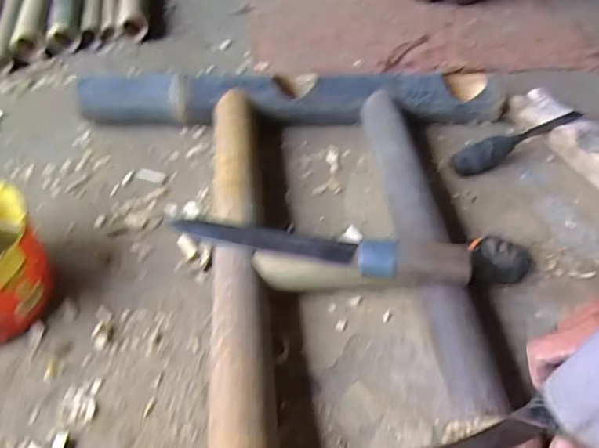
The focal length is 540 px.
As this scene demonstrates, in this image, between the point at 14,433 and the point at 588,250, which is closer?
the point at 14,433

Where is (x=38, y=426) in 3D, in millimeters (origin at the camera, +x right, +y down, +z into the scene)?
(-236, 183, 491)

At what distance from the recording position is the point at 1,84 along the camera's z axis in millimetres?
849

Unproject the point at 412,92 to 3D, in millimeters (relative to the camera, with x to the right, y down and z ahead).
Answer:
(157, -183, 756)

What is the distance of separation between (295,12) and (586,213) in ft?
2.005

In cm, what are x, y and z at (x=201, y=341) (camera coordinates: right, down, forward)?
(-9.9, 11.9, 55.1)

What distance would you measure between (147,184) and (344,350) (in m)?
0.342

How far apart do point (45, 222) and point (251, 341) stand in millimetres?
344

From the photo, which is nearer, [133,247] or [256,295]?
[256,295]

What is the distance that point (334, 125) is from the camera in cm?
78.8

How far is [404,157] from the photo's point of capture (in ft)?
2.115

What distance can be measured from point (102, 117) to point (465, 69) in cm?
57.2

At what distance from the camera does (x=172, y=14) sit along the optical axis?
1023mm

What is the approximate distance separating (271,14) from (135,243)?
0.571 m

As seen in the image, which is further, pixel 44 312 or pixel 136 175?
pixel 136 175

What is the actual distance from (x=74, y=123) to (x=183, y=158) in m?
0.198

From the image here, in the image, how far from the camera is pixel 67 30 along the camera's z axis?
91.5 cm

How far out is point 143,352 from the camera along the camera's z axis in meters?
0.546

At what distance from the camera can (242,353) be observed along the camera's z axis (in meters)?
0.483

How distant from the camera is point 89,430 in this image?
0.492 meters

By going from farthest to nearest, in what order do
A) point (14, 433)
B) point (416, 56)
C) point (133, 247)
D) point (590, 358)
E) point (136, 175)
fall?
point (416, 56) > point (136, 175) > point (133, 247) > point (14, 433) > point (590, 358)

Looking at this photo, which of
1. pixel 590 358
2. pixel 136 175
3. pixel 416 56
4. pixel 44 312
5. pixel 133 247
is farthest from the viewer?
pixel 416 56

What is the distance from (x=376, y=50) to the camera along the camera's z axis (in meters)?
0.896
